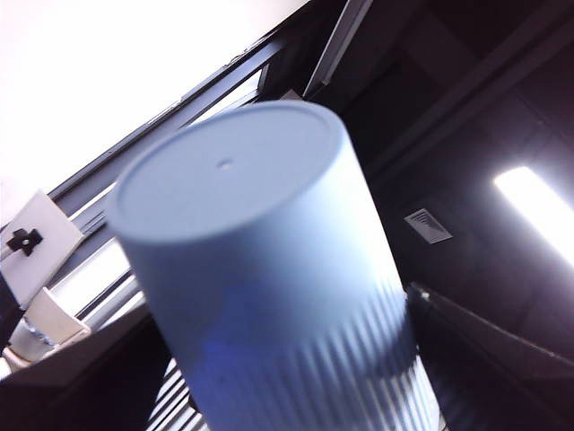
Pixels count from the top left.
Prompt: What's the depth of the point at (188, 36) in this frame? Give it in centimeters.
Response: around 132.3 centimeters

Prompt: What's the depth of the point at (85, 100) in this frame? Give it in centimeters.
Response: around 123.1 centimeters

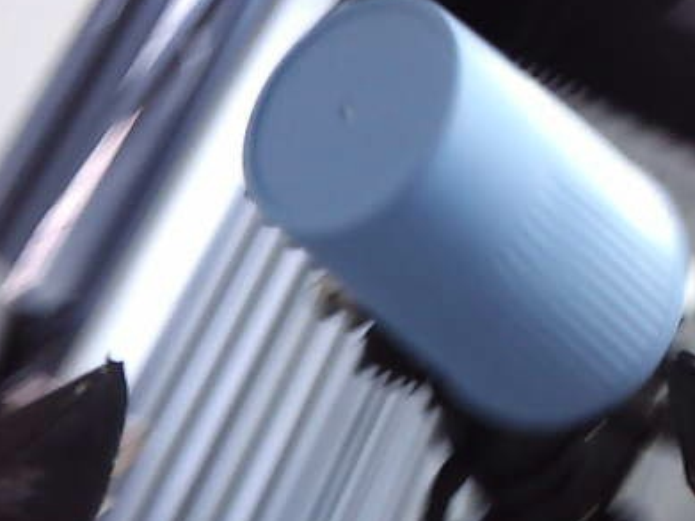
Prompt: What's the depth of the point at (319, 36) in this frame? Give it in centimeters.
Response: around 19.4 centimeters

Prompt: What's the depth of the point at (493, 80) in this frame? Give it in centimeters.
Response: around 17.3 centimeters

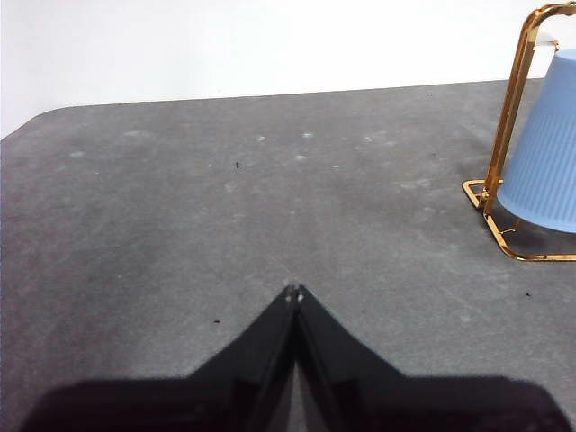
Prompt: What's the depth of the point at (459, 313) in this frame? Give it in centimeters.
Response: around 28.3 centimeters

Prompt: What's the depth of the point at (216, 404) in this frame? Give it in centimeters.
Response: around 5.3 centimeters

